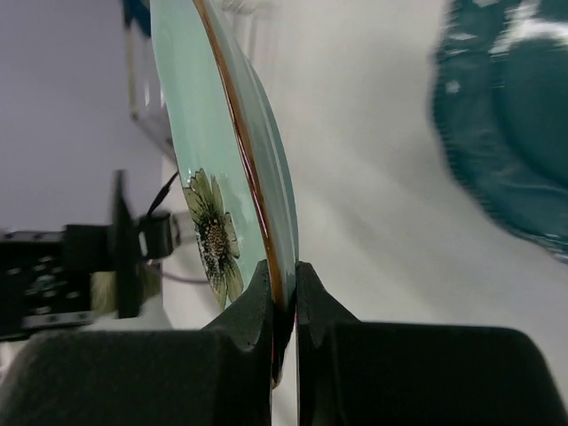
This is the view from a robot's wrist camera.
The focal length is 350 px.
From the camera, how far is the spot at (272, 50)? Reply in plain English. Maybe 439 millimeters.
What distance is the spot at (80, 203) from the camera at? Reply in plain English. It's about 817 millimeters away.
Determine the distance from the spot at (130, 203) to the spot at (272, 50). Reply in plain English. It's about 626 millimeters.
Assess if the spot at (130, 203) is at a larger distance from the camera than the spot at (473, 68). yes
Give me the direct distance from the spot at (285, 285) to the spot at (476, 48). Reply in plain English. 228 millimeters
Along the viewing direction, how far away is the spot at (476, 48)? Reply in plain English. The depth is 239 millimeters.
